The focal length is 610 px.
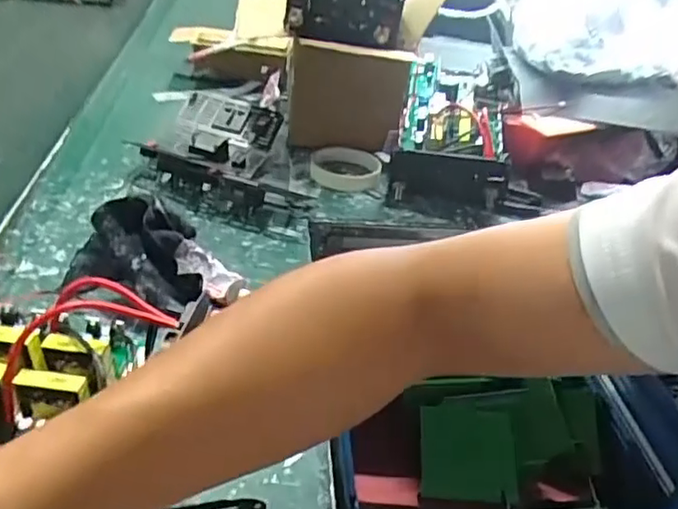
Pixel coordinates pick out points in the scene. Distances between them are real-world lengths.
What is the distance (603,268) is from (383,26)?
1.827ft

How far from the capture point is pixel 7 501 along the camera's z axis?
0.197 metres

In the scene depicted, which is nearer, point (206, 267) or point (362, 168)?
point (206, 267)

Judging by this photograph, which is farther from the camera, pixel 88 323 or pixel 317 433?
pixel 88 323

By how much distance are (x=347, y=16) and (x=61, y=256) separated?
409 millimetres

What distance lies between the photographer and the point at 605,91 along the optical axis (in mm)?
812

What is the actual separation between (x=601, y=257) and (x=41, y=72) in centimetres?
137.4

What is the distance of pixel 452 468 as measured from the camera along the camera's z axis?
1049mm

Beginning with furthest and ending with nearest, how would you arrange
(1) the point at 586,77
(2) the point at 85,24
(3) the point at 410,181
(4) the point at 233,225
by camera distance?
(2) the point at 85,24 > (1) the point at 586,77 > (3) the point at 410,181 > (4) the point at 233,225

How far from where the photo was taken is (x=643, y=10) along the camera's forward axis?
0.880 meters

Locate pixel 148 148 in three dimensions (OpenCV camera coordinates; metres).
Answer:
(-0.205, -0.114, 0.663)

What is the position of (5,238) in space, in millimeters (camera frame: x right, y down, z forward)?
(-298, -14, 551)

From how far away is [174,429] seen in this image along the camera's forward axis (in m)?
0.238

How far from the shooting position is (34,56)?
1292mm

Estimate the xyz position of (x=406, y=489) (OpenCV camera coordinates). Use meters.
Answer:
(0.116, 0.401, 1.042)

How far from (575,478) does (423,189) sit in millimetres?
640

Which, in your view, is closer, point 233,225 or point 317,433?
point 317,433

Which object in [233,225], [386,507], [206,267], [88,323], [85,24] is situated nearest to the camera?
[88,323]

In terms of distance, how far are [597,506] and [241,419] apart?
83.6 centimetres

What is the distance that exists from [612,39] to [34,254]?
0.836 m

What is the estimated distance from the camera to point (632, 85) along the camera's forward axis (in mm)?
815

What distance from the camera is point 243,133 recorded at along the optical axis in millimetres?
773

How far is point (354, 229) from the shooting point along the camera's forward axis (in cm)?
65.8
